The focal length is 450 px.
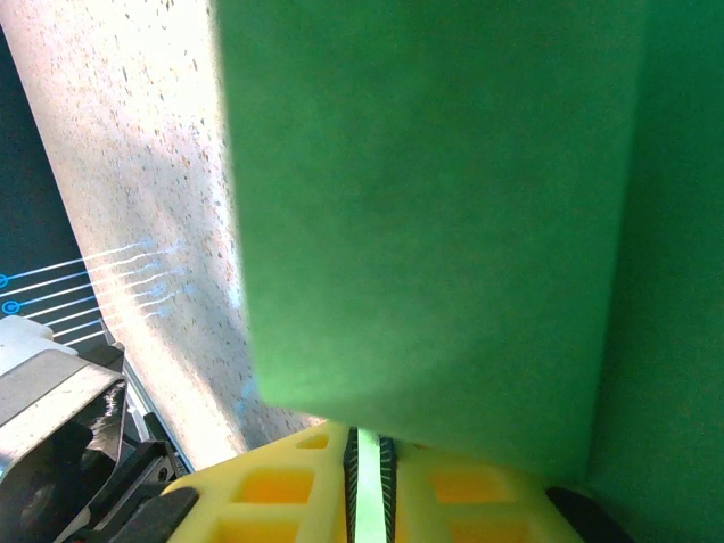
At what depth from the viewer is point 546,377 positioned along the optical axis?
0.060 metres

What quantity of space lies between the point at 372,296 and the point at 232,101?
38 millimetres

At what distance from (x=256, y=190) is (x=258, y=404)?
4.70 inches

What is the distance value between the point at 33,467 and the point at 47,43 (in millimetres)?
290

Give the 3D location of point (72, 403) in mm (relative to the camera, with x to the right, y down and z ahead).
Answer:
(-70, 32, 106)

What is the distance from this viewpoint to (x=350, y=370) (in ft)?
0.240

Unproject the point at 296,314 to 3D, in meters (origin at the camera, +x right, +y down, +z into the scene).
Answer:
(-0.011, 0.007, 0.075)

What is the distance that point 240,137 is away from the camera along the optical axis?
71mm

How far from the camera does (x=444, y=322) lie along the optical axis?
0.063 metres

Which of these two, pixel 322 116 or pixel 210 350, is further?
pixel 210 350

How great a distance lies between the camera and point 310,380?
0.257 feet

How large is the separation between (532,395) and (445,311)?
17 mm

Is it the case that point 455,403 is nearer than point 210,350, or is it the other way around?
point 455,403

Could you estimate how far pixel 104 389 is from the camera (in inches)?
4.50

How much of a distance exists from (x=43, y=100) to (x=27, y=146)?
0.517 ft

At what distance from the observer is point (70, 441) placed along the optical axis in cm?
10.6

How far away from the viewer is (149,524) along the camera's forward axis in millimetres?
55

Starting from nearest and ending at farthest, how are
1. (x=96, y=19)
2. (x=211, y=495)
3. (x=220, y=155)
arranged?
(x=211, y=495) → (x=220, y=155) → (x=96, y=19)

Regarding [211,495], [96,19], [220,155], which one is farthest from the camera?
[96,19]

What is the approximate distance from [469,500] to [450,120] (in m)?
0.053

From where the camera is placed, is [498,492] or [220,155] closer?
[498,492]

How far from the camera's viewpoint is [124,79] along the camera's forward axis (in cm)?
17.3

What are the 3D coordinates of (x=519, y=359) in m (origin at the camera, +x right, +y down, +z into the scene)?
(0.022, 0.012, 0.060)
